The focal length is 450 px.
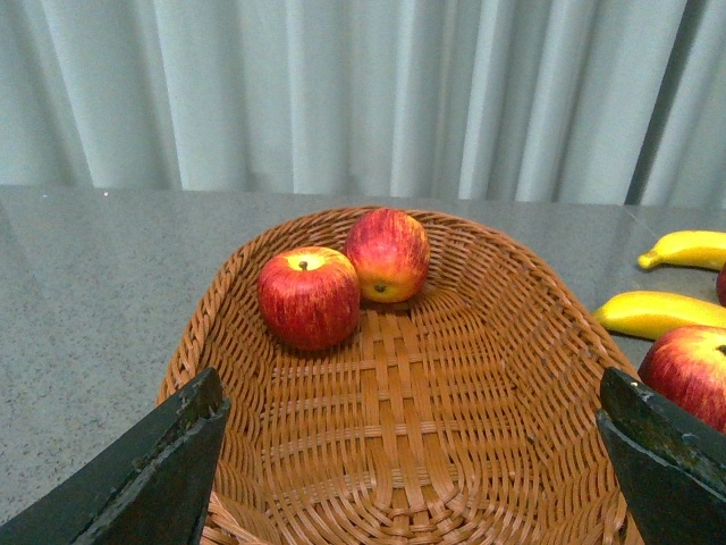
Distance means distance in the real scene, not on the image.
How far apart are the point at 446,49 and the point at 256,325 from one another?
0.462m

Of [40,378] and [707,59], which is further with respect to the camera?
[707,59]

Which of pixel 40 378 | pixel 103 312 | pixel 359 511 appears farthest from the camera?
pixel 103 312

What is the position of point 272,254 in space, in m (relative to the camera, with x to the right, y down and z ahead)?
(-0.073, -0.020, 0.368)

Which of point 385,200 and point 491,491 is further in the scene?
point 385,200

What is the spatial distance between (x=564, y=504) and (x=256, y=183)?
61.5 centimetres

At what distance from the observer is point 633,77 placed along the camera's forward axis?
55.8 centimetres

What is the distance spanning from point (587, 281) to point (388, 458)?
306 millimetres

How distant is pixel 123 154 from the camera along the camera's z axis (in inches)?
25.66

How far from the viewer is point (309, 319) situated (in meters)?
0.288

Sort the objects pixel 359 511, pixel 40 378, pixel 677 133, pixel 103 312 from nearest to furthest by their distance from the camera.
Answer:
pixel 359 511 → pixel 40 378 → pixel 103 312 → pixel 677 133

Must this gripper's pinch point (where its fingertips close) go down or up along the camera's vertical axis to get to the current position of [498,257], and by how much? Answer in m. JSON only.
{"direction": "up", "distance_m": 0.039}

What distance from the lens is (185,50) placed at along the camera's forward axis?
1.848ft

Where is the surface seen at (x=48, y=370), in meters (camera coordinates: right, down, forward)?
(-0.225, 0.066, 0.321)

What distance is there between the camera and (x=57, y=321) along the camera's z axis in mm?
373

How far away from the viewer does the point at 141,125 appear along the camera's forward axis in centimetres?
65.0

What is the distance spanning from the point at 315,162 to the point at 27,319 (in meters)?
0.390

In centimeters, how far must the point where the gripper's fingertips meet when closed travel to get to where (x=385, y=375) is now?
20.5

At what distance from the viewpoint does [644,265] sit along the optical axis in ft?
1.506

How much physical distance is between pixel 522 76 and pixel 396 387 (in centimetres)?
49.1

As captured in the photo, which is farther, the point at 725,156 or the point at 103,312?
the point at 725,156

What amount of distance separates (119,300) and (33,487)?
0.189 meters

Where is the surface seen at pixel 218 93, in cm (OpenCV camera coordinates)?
(-19.3, -24.8, 60.1)

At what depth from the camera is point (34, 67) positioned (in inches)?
24.36

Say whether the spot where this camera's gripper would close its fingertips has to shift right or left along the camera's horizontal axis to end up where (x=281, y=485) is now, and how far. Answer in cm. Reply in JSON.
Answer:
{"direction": "left", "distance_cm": 5.1}

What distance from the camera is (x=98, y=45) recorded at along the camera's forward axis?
0.578m

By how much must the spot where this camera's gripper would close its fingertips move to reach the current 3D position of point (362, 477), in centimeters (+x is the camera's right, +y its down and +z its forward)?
(-0.9, 8.3, 13.6)
